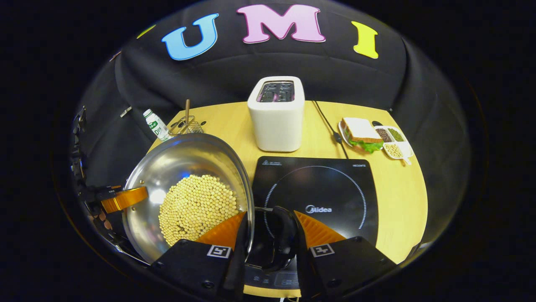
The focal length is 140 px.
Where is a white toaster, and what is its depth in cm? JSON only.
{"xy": [276, 101], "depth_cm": 28.7}
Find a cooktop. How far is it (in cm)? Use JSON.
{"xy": [320, 187], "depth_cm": 25.8}
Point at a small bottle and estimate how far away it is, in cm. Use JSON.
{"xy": [155, 123], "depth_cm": 37.1}
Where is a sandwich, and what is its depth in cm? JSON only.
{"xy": [360, 133], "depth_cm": 34.0}
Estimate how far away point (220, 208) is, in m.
0.178
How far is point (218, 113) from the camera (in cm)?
59.9
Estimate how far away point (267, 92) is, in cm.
32.4
